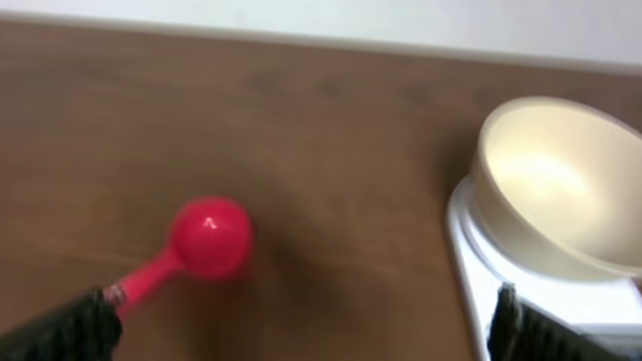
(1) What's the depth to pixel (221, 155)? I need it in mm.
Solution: Around 406 mm.
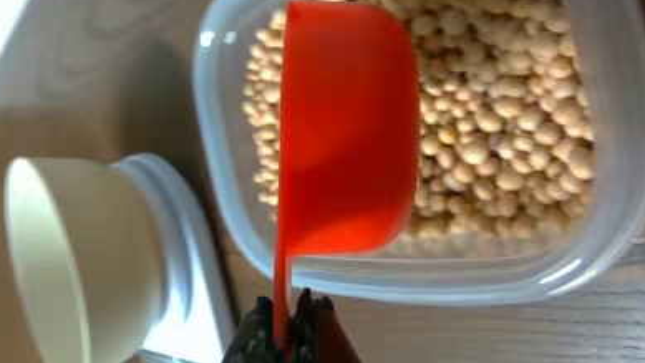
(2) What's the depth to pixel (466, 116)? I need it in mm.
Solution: Around 158 mm.
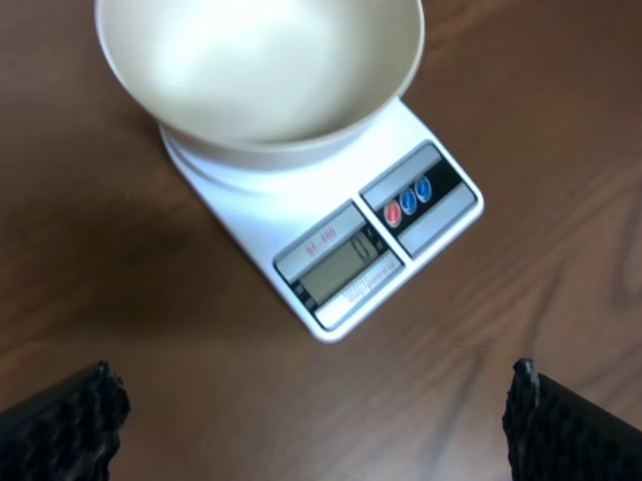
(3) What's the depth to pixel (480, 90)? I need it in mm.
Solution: Around 351 mm.
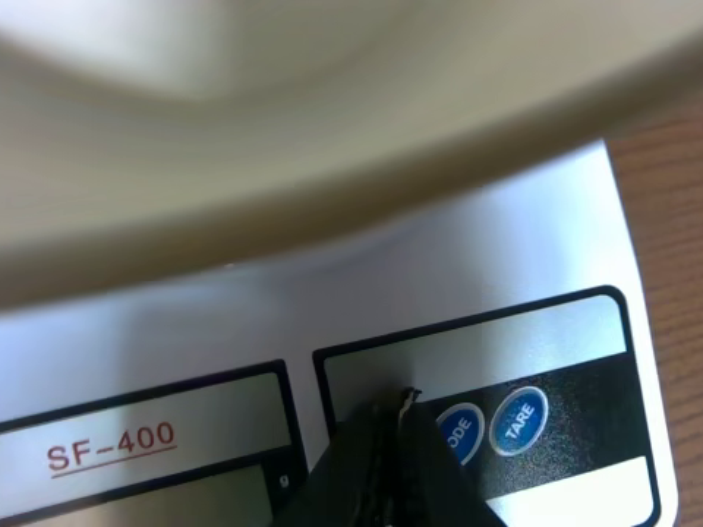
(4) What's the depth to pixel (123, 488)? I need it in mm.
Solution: Around 93 mm.
